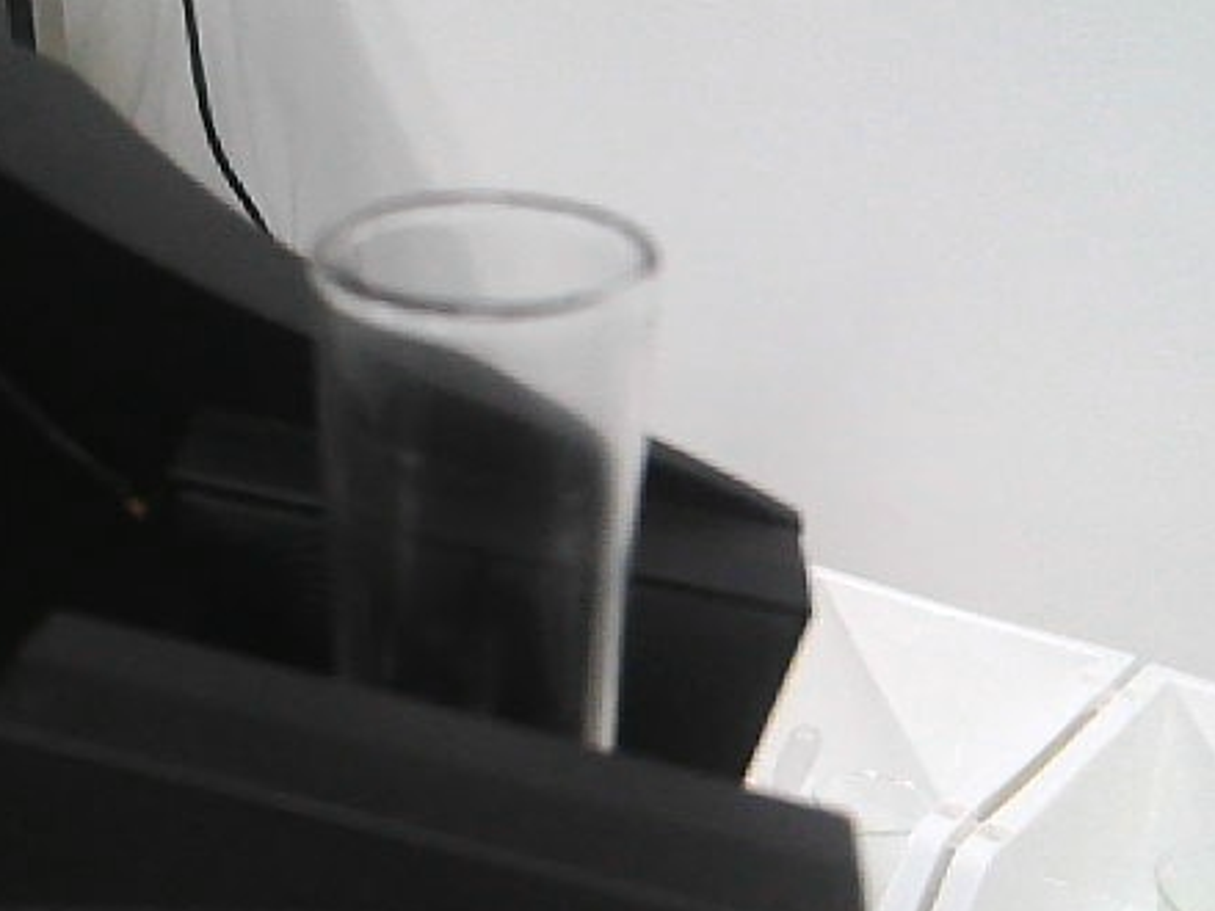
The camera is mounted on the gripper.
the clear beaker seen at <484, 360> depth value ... 9.2 centimetres
